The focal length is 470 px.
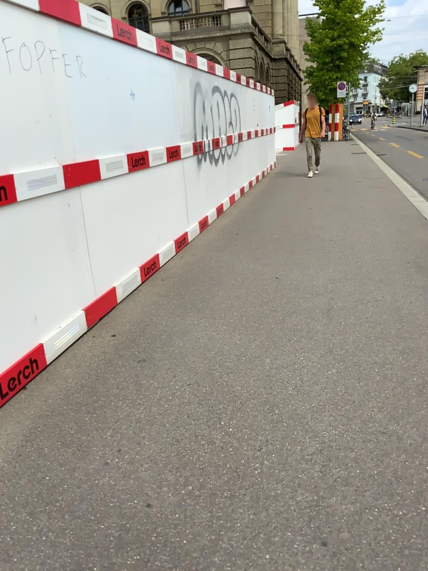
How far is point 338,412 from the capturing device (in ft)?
7.52

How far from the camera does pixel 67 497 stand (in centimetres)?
182

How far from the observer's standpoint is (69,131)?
120 inches

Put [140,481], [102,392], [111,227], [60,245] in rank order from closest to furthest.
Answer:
1. [140,481]
2. [102,392]
3. [60,245]
4. [111,227]

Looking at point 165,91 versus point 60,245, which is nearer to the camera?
point 60,245

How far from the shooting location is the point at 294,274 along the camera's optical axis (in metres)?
4.29

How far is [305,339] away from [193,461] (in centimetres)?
133

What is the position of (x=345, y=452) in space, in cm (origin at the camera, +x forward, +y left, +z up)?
(202, -56, -72)

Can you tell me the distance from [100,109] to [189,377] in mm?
2091

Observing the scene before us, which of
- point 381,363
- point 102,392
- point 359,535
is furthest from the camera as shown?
point 381,363

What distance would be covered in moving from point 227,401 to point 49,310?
1248mm

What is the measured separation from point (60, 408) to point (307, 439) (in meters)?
1.23

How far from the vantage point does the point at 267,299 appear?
3.75 m

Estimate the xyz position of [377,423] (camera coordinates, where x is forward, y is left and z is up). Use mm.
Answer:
(2201, -753, -651)

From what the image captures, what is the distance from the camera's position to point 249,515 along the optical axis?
1710mm

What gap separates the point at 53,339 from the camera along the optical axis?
2.90 meters

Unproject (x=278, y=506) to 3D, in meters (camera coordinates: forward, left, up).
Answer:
(1.75, -0.24, -0.82)

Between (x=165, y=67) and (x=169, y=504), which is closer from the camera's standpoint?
(x=169, y=504)

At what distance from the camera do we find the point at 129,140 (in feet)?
13.0

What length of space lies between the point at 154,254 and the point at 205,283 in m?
0.69

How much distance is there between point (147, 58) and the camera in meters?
4.30

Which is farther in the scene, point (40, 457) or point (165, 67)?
point (165, 67)

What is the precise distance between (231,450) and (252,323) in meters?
1.36
